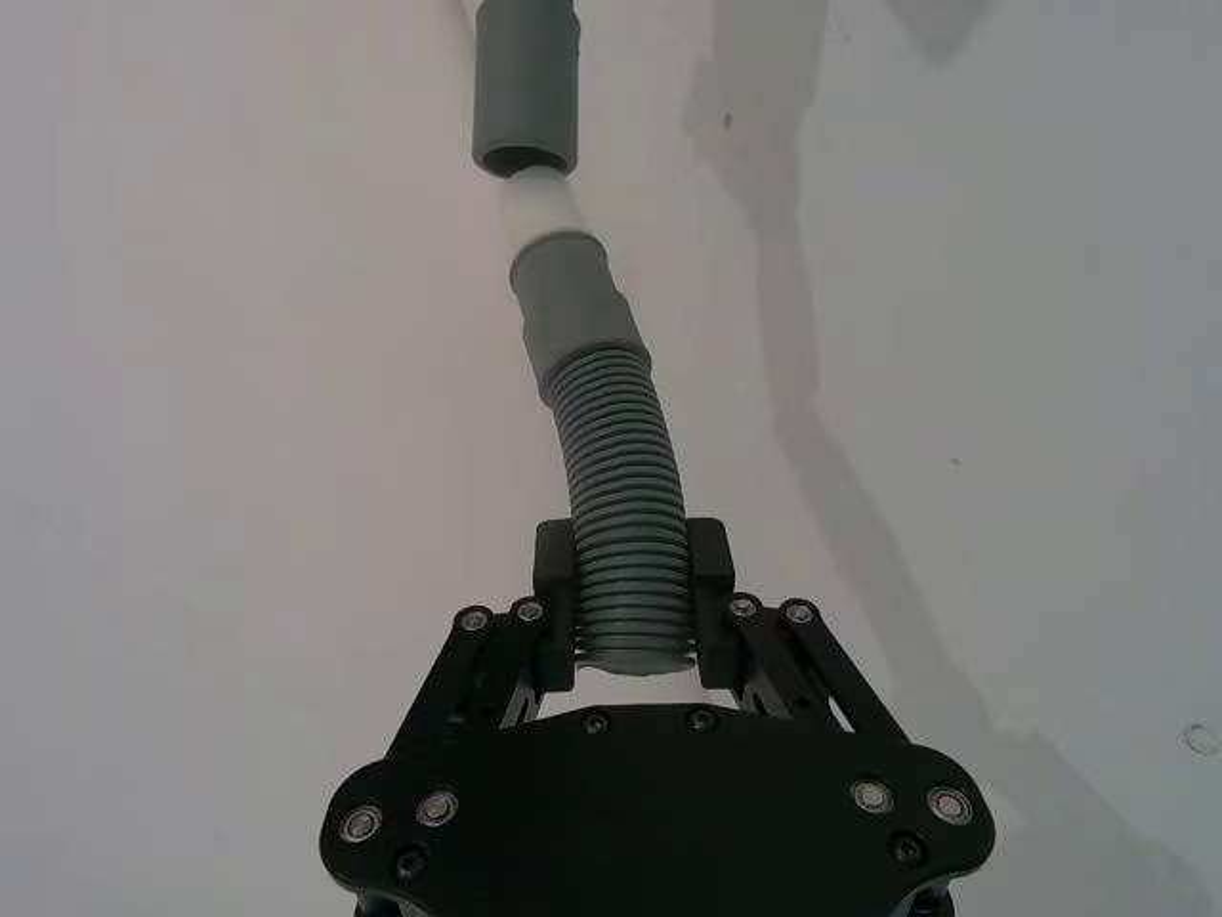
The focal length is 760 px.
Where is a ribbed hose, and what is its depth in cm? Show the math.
Location: (625, 495)
Edge pixels: (604, 351), (642, 673)
Apparent size = sqrt((642 - 604)**2 + (673 - 351)**2) = 324 px
True size ~ 7.3 cm
Depth = focal length * true size / apparent size = 760 * 7.3 / 324 = 17.1 cm
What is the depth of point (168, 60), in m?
0.340
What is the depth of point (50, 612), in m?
0.393
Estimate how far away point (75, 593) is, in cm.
38.9
